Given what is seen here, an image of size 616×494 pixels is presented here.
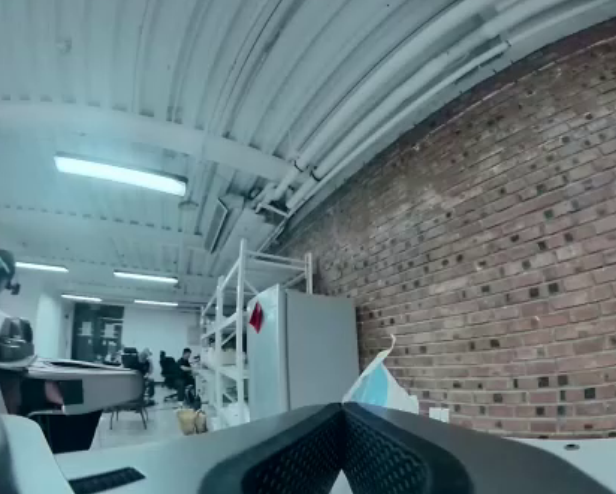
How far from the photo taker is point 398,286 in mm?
1177

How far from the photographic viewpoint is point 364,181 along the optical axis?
166.6cm

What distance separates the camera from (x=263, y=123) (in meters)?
1.784

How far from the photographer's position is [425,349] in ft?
3.066

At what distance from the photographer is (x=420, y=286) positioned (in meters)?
1.055

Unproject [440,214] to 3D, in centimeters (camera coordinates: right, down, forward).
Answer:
(67.3, -18.9, 105.5)

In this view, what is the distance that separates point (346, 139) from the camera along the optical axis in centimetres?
148.0

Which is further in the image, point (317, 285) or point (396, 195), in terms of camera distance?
point (317, 285)

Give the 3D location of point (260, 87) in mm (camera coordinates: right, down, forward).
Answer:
(-359, -1131, 1512)

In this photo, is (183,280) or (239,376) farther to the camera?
(183,280)

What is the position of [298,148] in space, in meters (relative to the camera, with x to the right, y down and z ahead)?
(-0.101, -0.869, 2.004)

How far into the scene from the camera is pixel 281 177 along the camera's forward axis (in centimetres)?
207.2

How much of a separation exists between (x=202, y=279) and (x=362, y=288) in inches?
149.81

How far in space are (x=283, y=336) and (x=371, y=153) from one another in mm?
1407

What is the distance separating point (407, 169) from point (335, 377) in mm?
1315

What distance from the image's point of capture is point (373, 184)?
61.75 inches

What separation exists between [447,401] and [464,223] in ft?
2.815

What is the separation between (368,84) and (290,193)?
3.894 feet

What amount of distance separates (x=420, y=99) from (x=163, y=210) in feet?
9.450

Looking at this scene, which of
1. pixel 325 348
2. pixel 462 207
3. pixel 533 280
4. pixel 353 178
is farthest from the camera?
pixel 353 178

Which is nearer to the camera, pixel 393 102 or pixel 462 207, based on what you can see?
pixel 462 207

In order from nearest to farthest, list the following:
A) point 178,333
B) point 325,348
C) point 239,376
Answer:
point 325,348 < point 239,376 < point 178,333

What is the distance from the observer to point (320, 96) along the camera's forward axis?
156.7 cm
